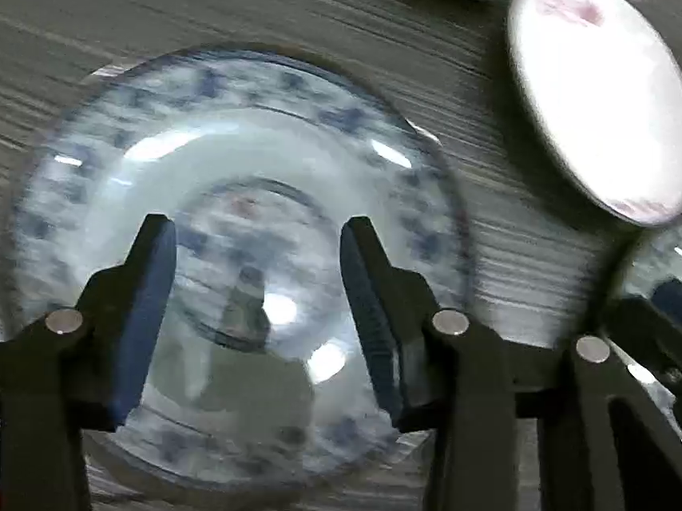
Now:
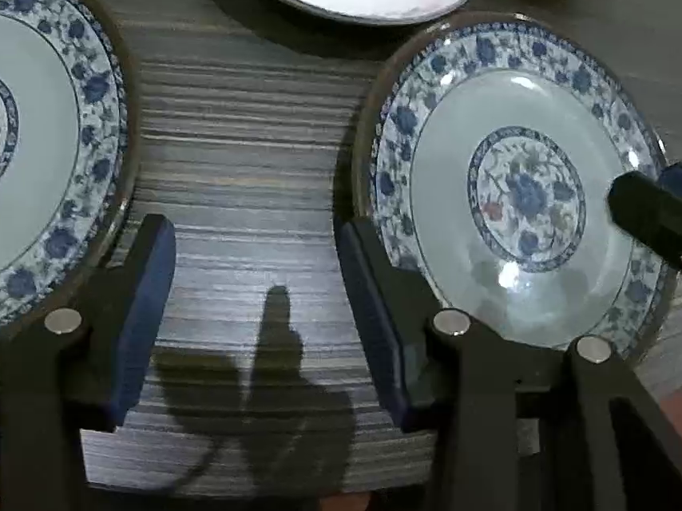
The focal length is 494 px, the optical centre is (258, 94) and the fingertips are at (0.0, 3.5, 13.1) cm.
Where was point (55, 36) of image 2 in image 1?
[387, 175]
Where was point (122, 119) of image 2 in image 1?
[463, 290]
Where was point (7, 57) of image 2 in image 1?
[329, 183]
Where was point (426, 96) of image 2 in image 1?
[641, 283]
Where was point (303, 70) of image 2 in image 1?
[563, 242]
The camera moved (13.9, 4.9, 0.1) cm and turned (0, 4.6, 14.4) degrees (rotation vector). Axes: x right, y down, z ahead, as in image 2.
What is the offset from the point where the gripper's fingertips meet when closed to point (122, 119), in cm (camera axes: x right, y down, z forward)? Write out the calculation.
Same point in image 1: (463, 290)
Lens distortion: too large to triangulate
Depth by eye: about 18.8 cm
Right of the camera = (x - centre x) * depth / focal length = (122 - 258) * 18.8 / 494 = -5.2 cm
Down from the camera = (y - centre y) * depth / focal length = (119 - 94) * 18.8 / 494 = 1.0 cm
Offset = (right, down, depth) - fingertips = (-5.2, 1.0, 18.8) - (0.0, 3.5, 13.1) = (-5.2, -2.5, 5.7) cm
If I closed now, would that point be between the fingertips? no
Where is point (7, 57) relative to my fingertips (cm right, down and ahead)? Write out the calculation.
Same point in image 1: (329, 183)
Lens distortion: too large to triangulate
Depth by eye: about 20.7 cm
Right of the camera: about -11.6 cm
Down from the camera: about -1.8 cm
Offset = (right, down, depth) - fingertips = (-11.6, -1.8, 20.7) - (0.0, 3.5, 13.1) = (-11.6, -5.3, 7.6) cm
If I closed now, would that point be between the fingertips? no
